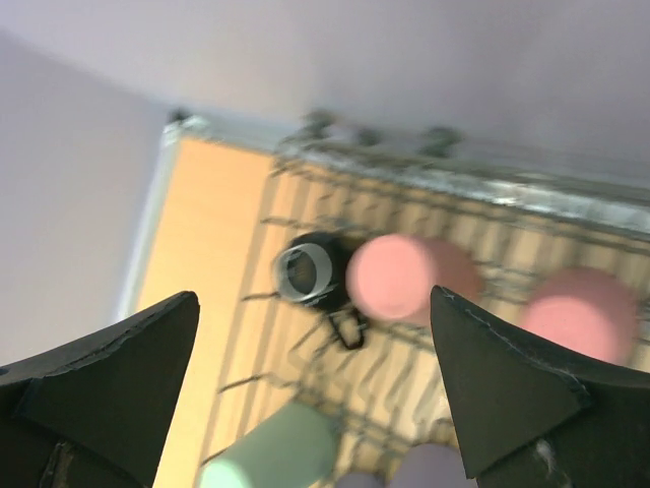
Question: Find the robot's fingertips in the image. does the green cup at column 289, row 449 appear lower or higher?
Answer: lower

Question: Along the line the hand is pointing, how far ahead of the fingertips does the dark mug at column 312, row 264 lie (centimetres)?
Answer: roughly 12.2 centimetres

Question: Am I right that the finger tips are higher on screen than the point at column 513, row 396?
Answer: yes

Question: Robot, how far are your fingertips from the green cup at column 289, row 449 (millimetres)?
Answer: roughly 296 millimetres

